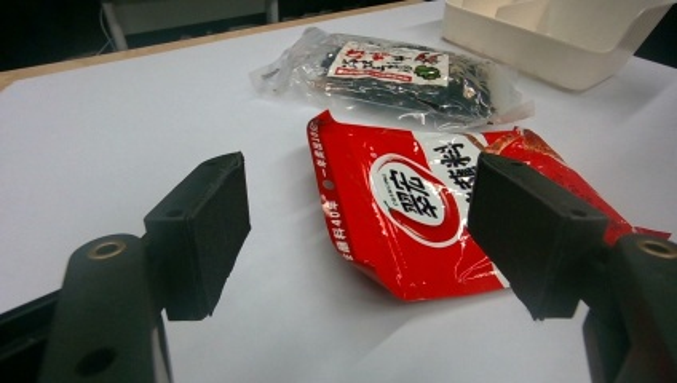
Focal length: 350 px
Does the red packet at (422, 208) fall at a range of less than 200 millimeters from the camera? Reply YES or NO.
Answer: NO
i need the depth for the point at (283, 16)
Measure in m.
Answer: 2.42 meters
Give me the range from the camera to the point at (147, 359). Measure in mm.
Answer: 48 millimeters
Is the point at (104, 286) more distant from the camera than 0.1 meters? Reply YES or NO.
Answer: NO
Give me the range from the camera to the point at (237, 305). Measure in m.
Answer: 0.18 meters
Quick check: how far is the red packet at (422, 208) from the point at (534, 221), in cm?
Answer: 15 centimeters
